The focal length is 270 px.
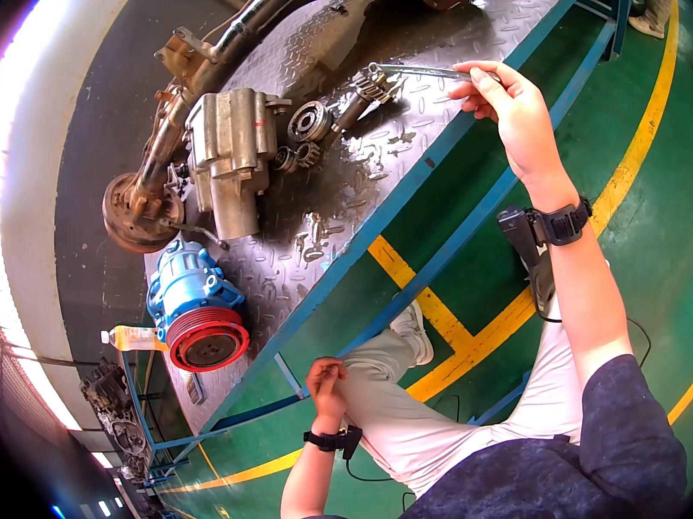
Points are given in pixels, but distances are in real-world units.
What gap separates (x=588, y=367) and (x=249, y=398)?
192.2 centimetres

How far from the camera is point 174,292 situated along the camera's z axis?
1.132ft

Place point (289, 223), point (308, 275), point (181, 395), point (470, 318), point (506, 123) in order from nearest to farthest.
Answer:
point (506, 123) → point (308, 275) → point (289, 223) → point (181, 395) → point (470, 318)

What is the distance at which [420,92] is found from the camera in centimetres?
26.3

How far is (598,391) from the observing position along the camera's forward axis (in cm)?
15.4

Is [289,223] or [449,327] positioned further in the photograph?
[449,327]

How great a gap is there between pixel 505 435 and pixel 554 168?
1.634 ft

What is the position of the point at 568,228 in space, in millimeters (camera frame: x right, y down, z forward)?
(204, -27, 182)

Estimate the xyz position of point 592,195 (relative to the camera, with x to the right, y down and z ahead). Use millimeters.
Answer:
(882, -220, 627)

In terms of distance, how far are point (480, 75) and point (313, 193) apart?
0.806ft

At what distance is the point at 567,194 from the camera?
0.174 meters

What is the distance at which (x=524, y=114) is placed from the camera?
162 mm

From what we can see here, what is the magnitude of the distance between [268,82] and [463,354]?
101.6 cm

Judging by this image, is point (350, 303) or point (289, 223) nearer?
point (289, 223)

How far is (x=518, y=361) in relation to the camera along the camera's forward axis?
27.43 inches

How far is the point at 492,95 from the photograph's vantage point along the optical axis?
0.584 ft

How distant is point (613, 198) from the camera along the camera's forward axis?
560 mm

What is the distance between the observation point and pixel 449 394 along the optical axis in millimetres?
842

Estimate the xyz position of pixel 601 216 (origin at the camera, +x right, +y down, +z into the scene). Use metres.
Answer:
(0.871, -0.135, 0.584)

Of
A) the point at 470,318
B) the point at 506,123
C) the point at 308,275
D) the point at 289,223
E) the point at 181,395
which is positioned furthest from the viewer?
the point at 470,318

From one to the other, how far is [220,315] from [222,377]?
0.201 metres

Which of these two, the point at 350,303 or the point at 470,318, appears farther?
the point at 350,303

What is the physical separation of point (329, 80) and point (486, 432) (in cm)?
72.3
